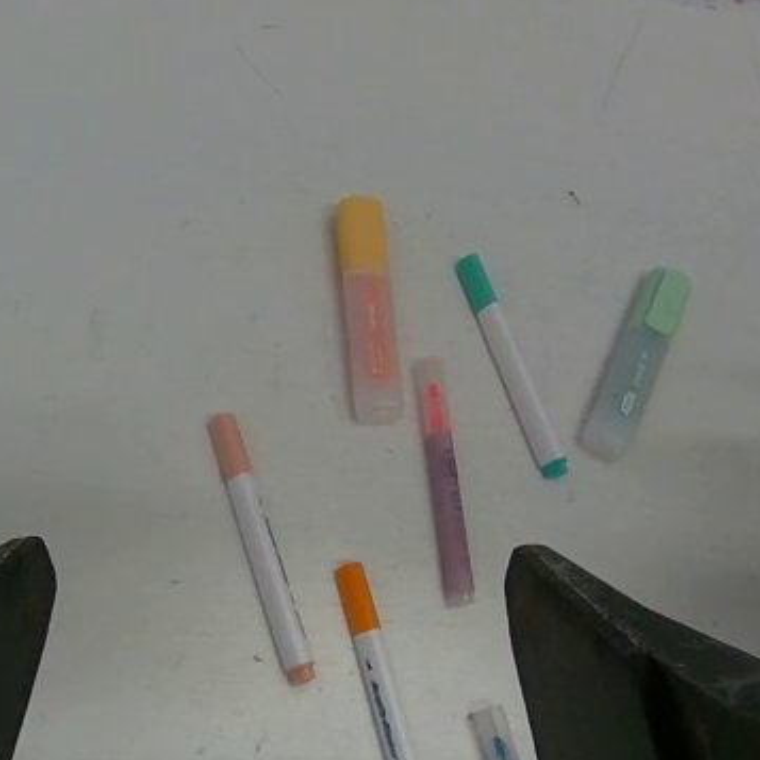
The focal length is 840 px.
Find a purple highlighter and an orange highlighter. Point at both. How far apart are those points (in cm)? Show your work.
Purple highlighter: pixel (452, 535), depth ≈ 37.9 cm
Orange highlighter: pixel (360, 226), depth ≈ 41.5 cm
Offset in the image plane ≈ 15.5 cm
Depth offset = 41.5 - 37.9 = 3.6 cm
Total distance = √(offset in the image plane² + depth offset²) = √(15.5² + 3.6²) = 15.9 cm
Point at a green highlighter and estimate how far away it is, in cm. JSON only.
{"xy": [658, 305], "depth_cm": 43.2}
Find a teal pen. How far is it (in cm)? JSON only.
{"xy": [488, 720], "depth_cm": 35.7}
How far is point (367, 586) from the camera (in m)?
0.364
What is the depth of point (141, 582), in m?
0.353
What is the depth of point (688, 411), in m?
0.431
